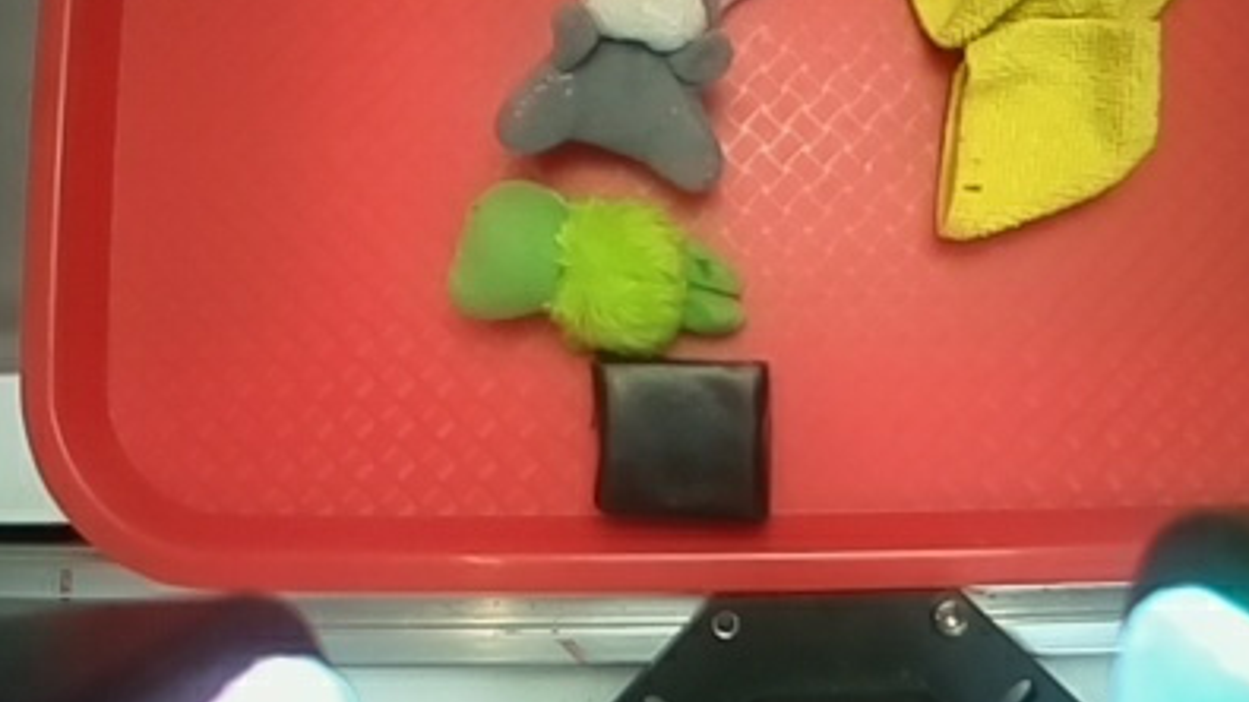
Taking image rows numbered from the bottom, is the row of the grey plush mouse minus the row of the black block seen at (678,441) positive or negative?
Positive.

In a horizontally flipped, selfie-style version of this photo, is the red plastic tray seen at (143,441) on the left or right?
Right.

